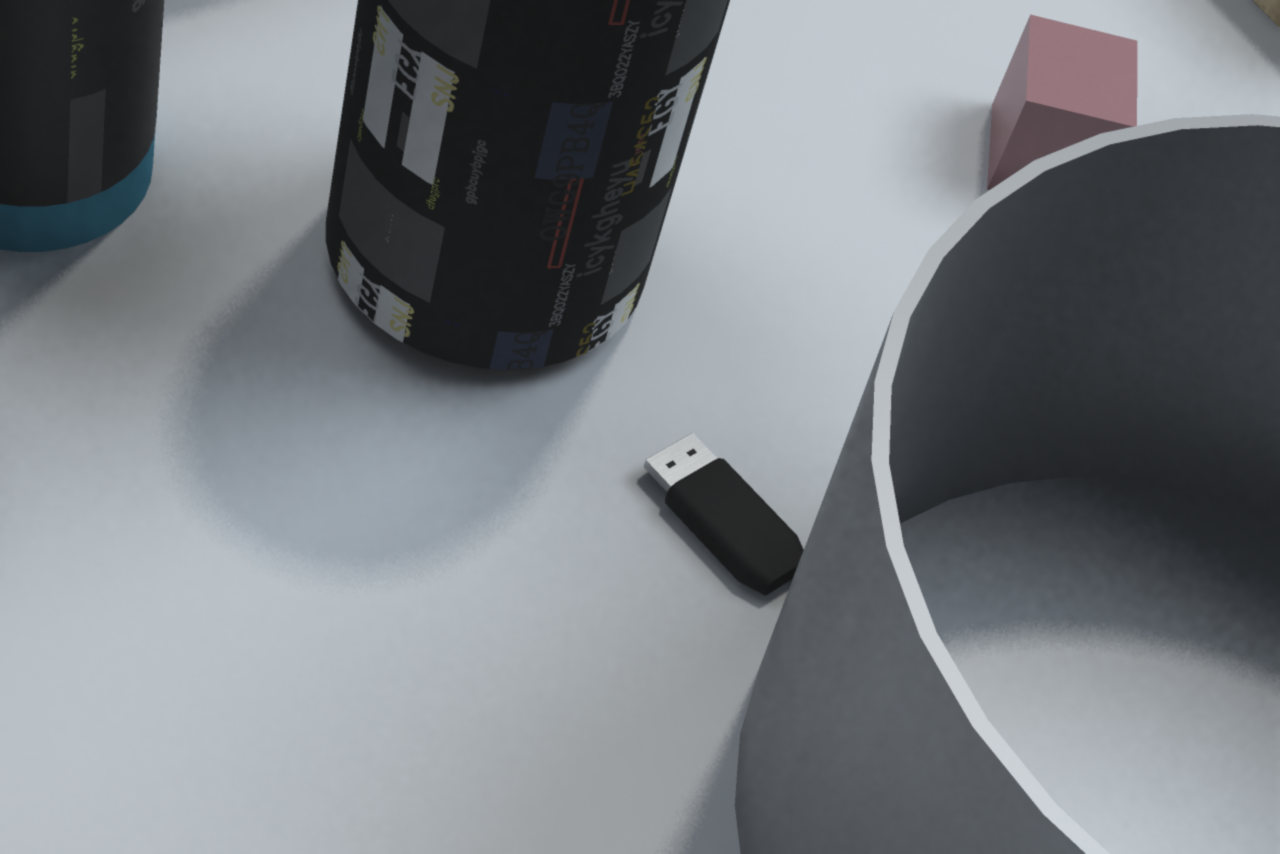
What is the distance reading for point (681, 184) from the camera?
611mm

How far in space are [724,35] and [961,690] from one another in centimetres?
29.4

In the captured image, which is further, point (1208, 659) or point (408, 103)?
point (1208, 659)

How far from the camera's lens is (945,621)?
0.540 metres

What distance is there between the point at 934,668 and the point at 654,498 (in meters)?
0.163

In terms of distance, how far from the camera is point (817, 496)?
55.9cm

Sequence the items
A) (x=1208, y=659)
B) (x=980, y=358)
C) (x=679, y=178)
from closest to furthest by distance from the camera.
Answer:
(x=980, y=358) → (x=1208, y=659) → (x=679, y=178)

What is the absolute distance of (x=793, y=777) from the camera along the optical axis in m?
0.461

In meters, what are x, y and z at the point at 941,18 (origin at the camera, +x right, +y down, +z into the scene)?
(0.080, -0.109, 0.669)

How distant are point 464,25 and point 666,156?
2.43 inches

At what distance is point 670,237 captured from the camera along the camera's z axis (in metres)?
0.600

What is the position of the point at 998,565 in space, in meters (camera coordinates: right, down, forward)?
(0.079, 0.030, 0.552)

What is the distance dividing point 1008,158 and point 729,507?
0.446 ft

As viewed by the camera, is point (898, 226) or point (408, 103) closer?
point (408, 103)

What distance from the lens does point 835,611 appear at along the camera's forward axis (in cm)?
43.6

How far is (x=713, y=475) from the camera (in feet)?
1.798

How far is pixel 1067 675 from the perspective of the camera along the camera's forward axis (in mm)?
537

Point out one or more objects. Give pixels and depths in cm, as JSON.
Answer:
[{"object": "block", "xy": [1060, 93], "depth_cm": 61.1}]
